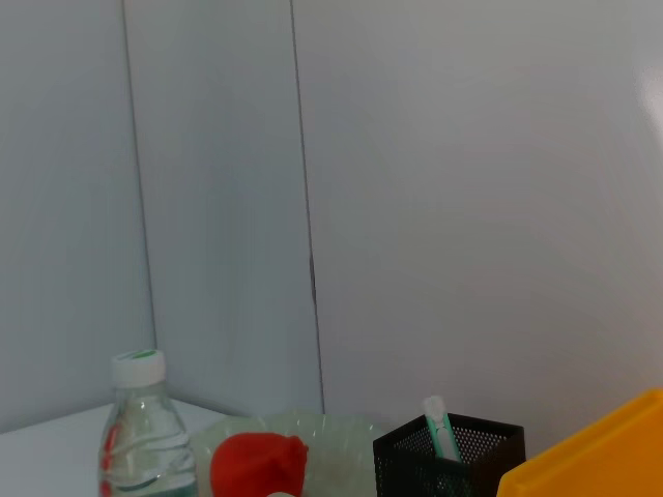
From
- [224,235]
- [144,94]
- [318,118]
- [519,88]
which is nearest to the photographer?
[519,88]

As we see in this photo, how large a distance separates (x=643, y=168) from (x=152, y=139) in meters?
0.680

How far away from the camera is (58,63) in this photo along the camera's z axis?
87.5 cm

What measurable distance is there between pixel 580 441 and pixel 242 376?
52.2 centimetres

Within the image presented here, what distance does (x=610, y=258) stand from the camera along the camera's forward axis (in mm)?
464

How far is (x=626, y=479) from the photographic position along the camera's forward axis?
38.2 cm

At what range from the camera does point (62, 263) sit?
2.924 feet

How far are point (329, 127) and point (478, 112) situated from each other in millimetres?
174

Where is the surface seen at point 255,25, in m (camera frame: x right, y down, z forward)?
(-0.094, -0.255, 0.715)

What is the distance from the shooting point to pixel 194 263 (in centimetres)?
86.9

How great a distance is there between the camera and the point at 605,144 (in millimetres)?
458

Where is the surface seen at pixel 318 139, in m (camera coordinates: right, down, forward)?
(-0.021, -0.116, 0.658)

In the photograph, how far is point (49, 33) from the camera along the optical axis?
0.865m

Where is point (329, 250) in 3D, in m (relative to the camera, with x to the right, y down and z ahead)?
(-0.009, 0.000, 0.663)

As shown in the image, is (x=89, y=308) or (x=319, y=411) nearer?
(x=319, y=411)

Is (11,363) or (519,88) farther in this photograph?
(11,363)

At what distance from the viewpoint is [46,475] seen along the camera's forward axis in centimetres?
67.5

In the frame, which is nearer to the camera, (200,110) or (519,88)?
(519,88)

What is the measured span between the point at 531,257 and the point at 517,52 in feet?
0.532

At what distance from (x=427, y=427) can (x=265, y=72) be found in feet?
1.449

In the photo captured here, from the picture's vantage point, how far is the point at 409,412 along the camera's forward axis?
2.012 feet

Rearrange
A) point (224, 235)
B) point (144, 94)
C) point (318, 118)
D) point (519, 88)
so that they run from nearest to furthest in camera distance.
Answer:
1. point (519, 88)
2. point (318, 118)
3. point (224, 235)
4. point (144, 94)

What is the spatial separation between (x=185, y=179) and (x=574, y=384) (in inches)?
22.51
